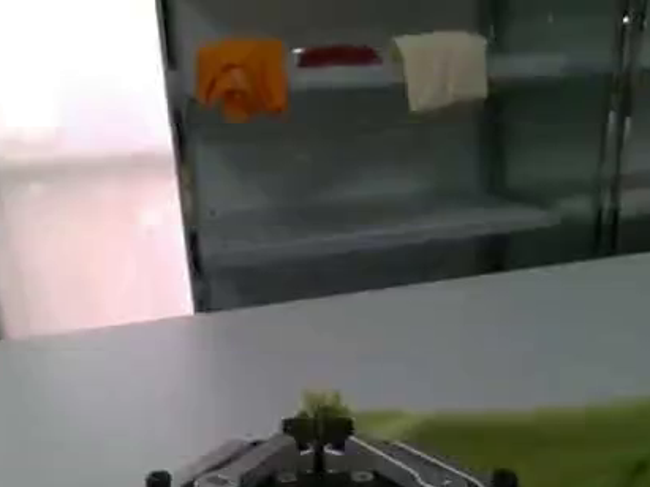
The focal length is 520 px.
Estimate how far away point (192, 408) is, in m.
0.43
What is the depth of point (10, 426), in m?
0.42
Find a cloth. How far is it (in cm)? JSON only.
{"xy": [241, 64], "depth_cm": 103.1}
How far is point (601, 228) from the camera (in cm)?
120.6
